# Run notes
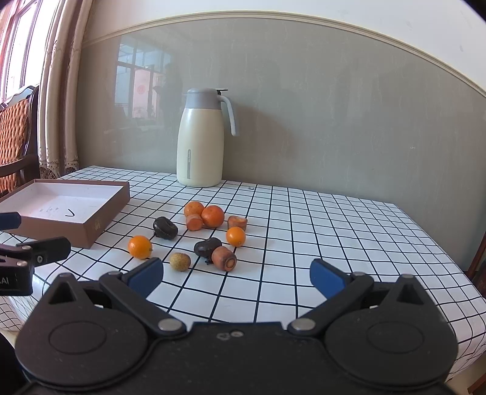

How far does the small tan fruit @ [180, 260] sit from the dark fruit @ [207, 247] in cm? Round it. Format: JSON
{"answer_cm": 5}
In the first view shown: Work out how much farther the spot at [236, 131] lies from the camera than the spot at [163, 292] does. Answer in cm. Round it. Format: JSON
{"answer_cm": 32}
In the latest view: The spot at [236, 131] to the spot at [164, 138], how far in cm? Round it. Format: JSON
{"answer_cm": 29}
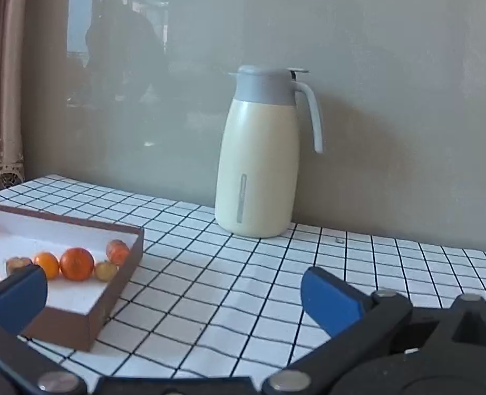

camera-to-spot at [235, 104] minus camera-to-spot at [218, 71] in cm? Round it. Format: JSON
{"answer_cm": -10}
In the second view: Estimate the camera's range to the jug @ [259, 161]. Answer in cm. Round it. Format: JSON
{"answer_cm": 61}
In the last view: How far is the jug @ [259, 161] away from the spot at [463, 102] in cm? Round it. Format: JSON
{"answer_cm": 40}
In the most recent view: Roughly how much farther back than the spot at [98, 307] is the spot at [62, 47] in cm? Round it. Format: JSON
{"answer_cm": 45}
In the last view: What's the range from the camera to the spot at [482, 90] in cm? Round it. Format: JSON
{"answer_cm": 61}
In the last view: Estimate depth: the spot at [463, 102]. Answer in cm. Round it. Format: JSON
{"answer_cm": 62}
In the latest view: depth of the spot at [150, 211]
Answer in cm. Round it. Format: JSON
{"answer_cm": 71}
